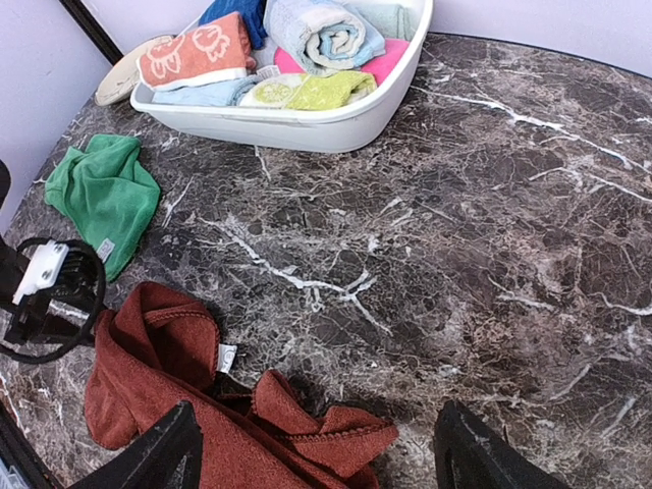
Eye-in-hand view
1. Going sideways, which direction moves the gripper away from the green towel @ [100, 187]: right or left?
Right
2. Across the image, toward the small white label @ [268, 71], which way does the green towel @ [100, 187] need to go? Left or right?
Right
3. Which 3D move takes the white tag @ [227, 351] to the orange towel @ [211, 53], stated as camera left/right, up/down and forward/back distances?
Left: 0.037 metres, up: 0.298 metres, forward: 0.042 metres
